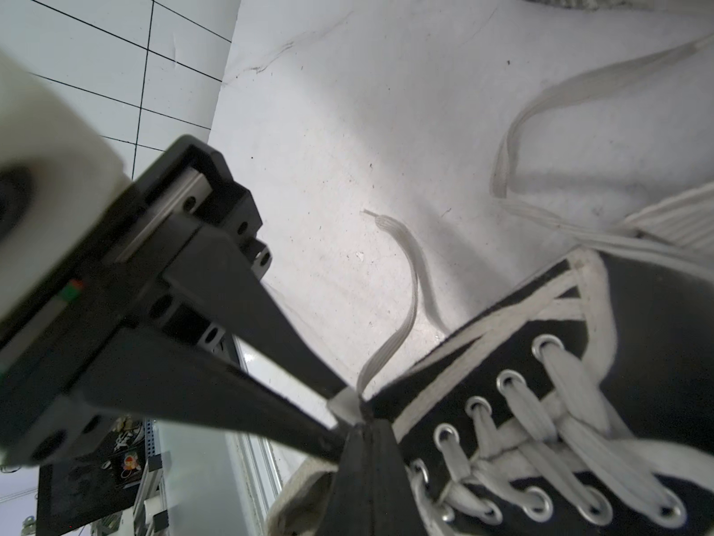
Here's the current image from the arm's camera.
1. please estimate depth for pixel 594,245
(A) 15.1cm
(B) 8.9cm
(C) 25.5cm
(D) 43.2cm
B
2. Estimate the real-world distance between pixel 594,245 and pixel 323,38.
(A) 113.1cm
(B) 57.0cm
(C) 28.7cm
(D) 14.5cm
C
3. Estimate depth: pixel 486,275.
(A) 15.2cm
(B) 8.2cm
A
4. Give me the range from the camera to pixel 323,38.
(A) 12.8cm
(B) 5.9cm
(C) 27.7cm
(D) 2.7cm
C
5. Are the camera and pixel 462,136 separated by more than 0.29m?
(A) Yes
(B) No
B
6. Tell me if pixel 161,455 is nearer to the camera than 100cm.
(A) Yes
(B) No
A
